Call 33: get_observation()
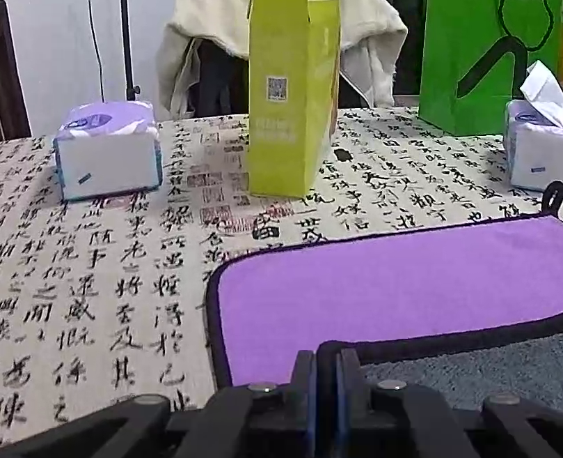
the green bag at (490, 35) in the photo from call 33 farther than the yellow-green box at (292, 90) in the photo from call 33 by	171 millimeters
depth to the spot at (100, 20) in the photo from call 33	1590 millimeters
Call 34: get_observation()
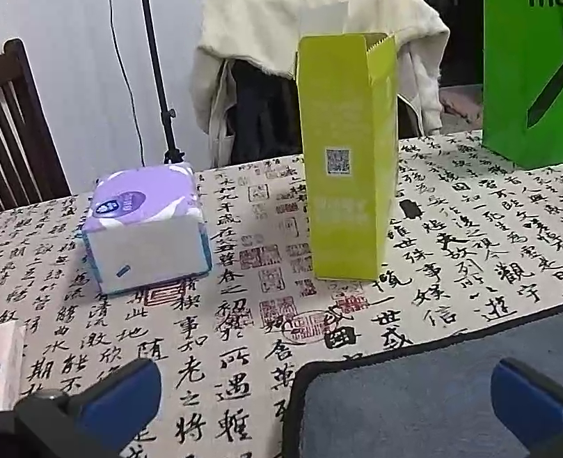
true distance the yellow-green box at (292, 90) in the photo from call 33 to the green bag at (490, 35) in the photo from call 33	331 millimeters
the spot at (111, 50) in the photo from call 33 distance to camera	1649 millimeters
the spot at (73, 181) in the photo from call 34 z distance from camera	1314 millimeters
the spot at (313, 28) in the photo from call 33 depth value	399 millimeters
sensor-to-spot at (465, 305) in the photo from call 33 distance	293 millimeters
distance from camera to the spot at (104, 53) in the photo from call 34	1599 millimeters
